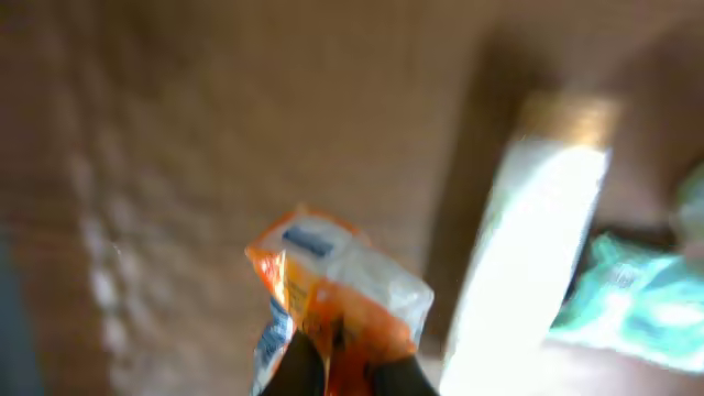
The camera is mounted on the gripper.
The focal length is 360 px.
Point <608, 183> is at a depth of 25.3 centimetres.
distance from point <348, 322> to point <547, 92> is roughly 22.8 centimetres
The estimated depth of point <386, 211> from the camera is 25.0 centimetres.
